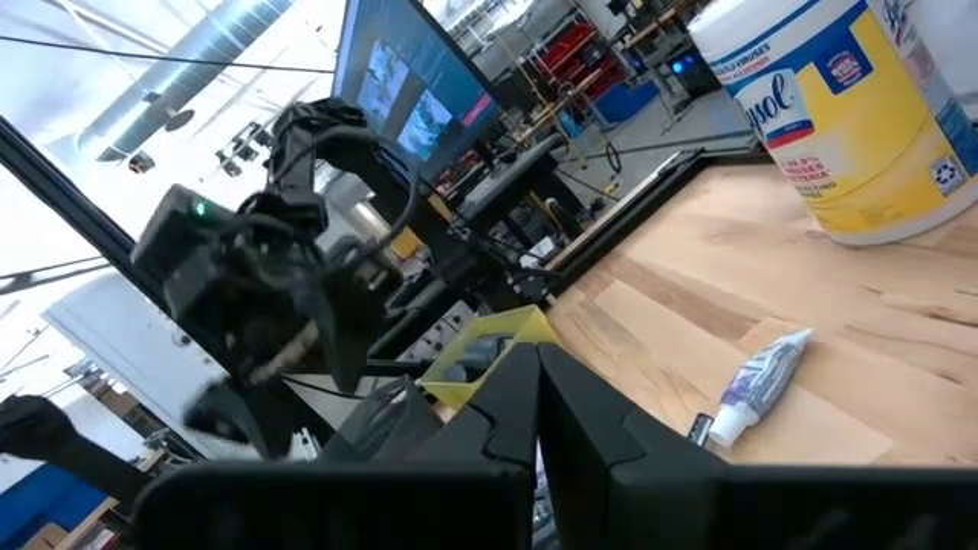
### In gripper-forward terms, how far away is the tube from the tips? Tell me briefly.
The tube: 18.4cm.

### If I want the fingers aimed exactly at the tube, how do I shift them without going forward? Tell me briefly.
16.9cm right and 12.1cm down to line up with the tube.

